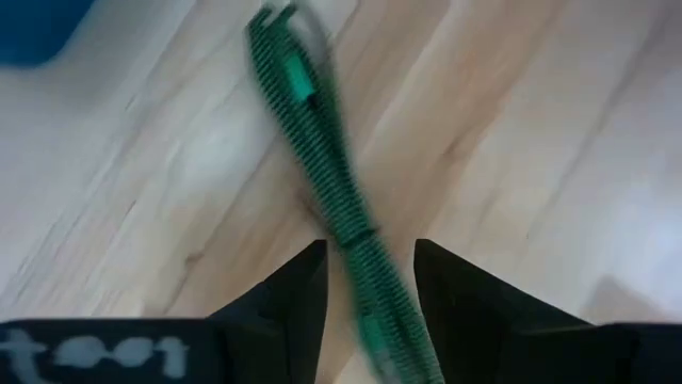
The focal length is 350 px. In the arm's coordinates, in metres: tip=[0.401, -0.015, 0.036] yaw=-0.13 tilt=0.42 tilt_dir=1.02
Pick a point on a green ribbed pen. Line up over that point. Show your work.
Green ribbed pen: at (331, 186)
Where the gripper would land: (356, 245)
Gap right in the image ≈ -0.010 m
Gap up in the image ≈ 0.023 m
Image right, in the arm's axes = (cos(yaw), sin(yaw)) = (cos(-0.13), sin(-0.13)) = (0.992, -0.130)
Image up, in the arm's axes = (-sin(yaw), cos(yaw)) = (0.130, 0.992)
Move = gap right × image right + gap up × image up = -0.010 × (0.992, -0.130) + 0.023 × (0.130, 0.992) = (-0.007, 0.024) m
New position = tip + move = (0.401, -0.015) + (-0.007, 0.024) = (0.394, 0.009) m
Length of the move = √((-0.007)² + 0.024²) = 0.025 m
Already lined up (within 0.02 m)? 0.025 ≥ 0.02, so no
